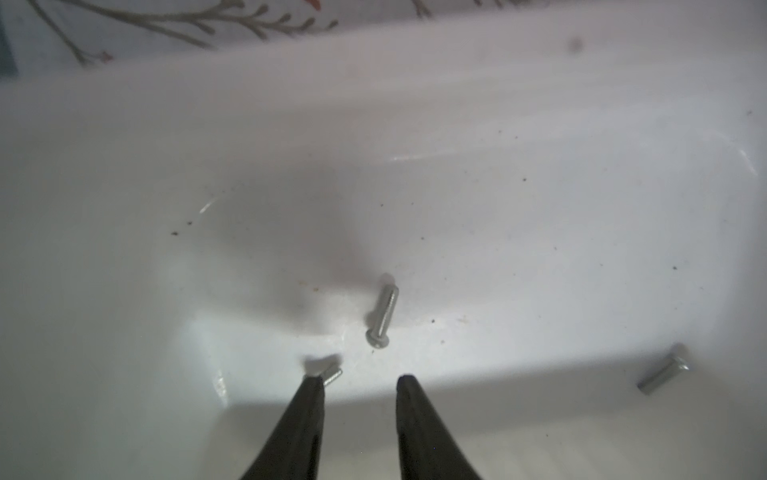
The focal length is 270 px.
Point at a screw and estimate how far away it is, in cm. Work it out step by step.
Pixel: (376, 334)
Edge pixels: (375, 347), (388, 284)
Span in pixels = sqrt((388 - 375)^2 + (347 - 284)^2) = 64 px
Physical span: about 2.5 cm
Depth = focal length * physical span / span in pixels = 270 * 2.5 / 64 = 10.5 cm
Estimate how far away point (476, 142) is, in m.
0.085
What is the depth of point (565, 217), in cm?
9.4
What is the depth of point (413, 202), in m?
0.090
